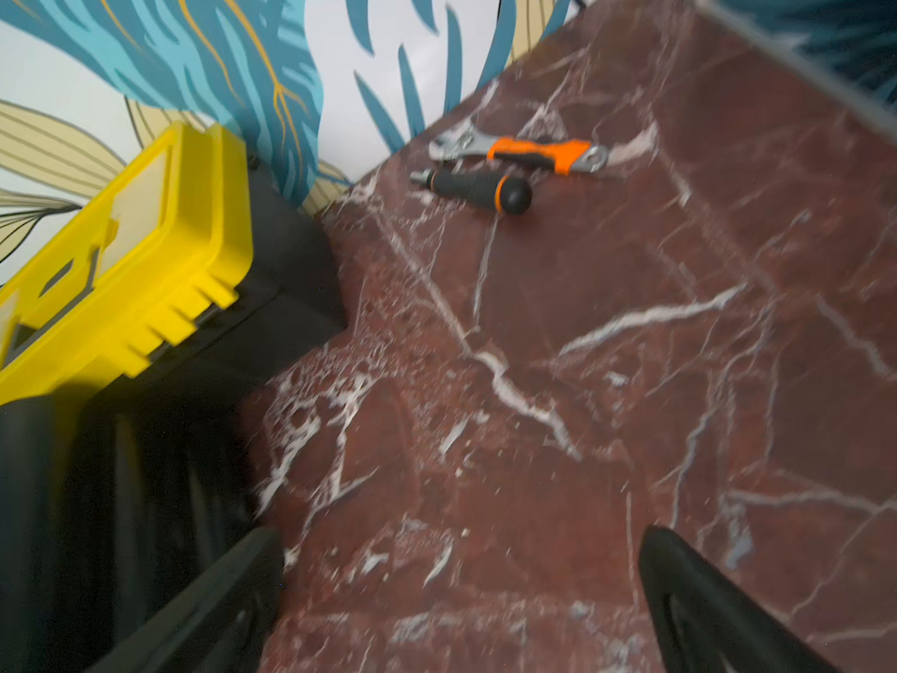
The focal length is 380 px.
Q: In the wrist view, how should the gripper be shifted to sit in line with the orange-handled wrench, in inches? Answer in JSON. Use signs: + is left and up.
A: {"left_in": -2, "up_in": 3}
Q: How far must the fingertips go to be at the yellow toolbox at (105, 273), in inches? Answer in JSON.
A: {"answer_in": 14}
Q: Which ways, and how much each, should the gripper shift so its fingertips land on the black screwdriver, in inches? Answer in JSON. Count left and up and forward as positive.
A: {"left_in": -1, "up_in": 2, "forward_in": 12}
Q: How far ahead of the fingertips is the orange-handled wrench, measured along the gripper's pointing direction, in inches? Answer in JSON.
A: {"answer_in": 13}
